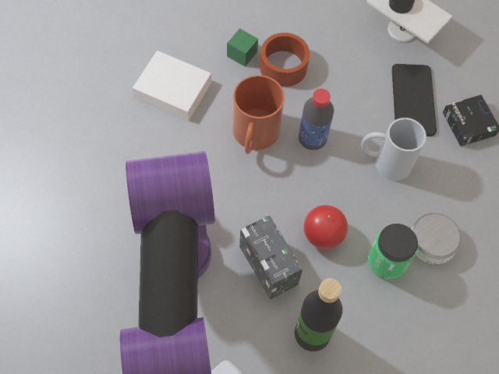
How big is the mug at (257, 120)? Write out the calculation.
Physical size ≈ 13.9 cm
Edges: (257, 150), (259, 74)
Size in pixels = √((259 - 257)² + (150 - 74)²) = 76 px
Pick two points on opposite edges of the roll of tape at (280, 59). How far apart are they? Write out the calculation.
Physical size ≈ 9.0 cm
Edges: (261, 58), (308, 61)
Size in pixels = √((308 - 261)² + (61 - 58)²) = 47 px
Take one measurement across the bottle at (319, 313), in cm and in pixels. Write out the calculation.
Physical size ≈ 5.7 cm
Edges: (302, 306), (337, 322)
Size in pixels = √((337 - 302)² + (322 - 306)²) = 38 px
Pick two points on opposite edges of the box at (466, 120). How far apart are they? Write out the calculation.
Physical size ≈ 8.2 cm
Edges: (450, 126), (492, 113)
Size in pixels = √((492 - 450)² + (126 - 113)²) = 44 px
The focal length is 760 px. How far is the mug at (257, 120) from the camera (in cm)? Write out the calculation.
Depth = focal length × physical size / size in pixels = 760 × 13.9 / 76 = 139.0 cm
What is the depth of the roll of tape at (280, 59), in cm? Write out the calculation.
Depth = focal length × physical size / size in pixels = 760 × 9.0 / 47 = 145.5 cm
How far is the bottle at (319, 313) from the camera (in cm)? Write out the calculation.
Depth = focal length × physical size / size in pixels = 760 × 5.7 / 38 = 114.0 cm
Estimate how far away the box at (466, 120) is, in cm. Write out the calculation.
Depth = focal length × physical size / size in pixels = 760 × 8.2 / 44 = 141.6 cm
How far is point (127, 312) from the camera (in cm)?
126.0
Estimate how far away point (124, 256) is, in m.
1.30
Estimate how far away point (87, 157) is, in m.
1.39
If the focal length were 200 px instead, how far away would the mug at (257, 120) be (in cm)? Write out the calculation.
Depth = focal length × physical size / size in pixels = 200 × 13.9 / 76 = 36.6 cm
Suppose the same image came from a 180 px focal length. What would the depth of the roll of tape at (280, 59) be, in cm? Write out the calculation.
Depth = focal length × physical size / size in pixels = 180 × 9.0 / 47 = 34.5 cm
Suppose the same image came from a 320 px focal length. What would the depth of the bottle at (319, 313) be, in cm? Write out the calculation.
Depth = focal length × physical size / size in pixels = 320 × 5.7 / 38 = 48.0 cm
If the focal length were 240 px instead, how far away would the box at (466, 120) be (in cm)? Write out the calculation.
Depth = focal length × physical size / size in pixels = 240 × 8.2 / 44 = 44.7 cm
